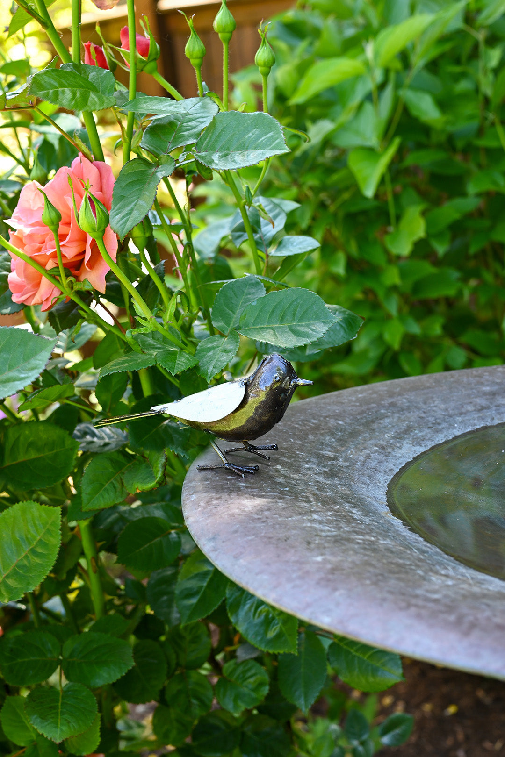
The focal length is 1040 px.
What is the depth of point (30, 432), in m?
0.766
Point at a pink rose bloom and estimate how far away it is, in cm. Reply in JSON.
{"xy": [68, 233], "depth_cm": 70.0}
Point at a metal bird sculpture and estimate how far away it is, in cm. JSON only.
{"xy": [235, 410], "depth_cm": 66.1}
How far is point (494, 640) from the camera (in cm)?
48.9
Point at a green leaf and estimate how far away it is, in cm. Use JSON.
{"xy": [286, 318], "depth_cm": 67.7}
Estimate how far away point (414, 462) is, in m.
0.761
